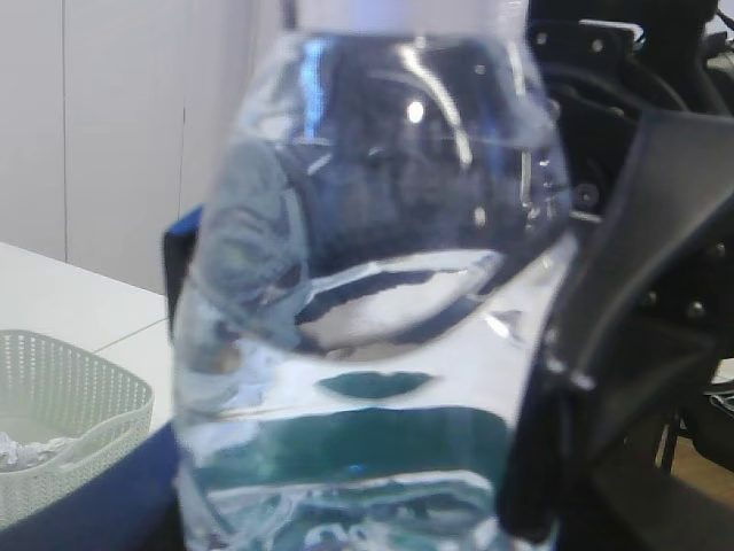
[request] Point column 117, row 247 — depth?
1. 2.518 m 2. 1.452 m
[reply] 2
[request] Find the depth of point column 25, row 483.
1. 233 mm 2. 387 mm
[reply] 2
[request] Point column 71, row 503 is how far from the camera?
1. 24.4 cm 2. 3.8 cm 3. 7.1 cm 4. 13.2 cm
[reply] 3
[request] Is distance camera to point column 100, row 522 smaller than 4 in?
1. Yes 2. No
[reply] 1
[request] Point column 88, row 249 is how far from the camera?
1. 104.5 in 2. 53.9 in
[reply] 2
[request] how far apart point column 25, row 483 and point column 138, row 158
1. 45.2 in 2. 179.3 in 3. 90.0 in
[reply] 1
